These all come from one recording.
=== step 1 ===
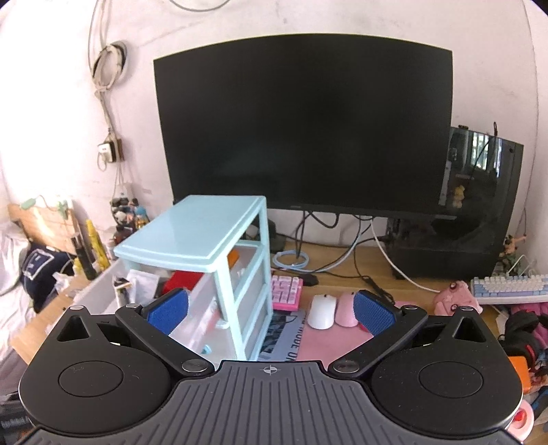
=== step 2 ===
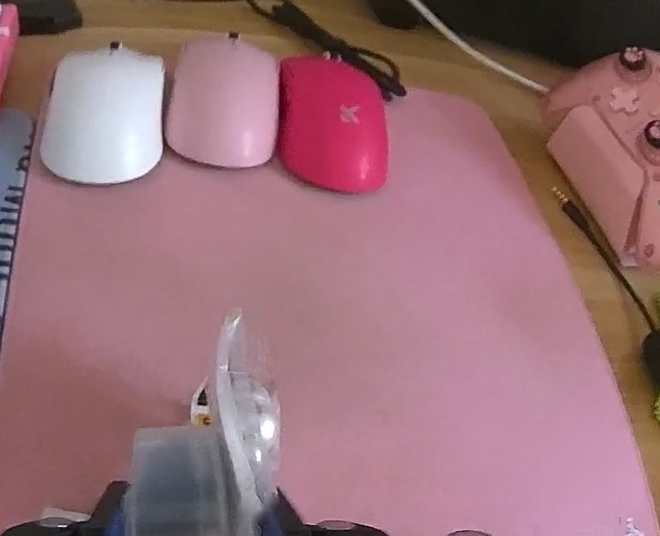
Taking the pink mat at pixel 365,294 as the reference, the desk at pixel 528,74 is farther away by 21.8 cm.
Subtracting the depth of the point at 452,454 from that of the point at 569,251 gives 11.5 cm.
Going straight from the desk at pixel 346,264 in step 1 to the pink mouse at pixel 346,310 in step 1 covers 23.3 cm.
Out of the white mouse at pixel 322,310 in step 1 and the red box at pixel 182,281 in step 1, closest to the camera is the red box.
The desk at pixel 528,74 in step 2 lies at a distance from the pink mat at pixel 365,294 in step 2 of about 32.9 cm.
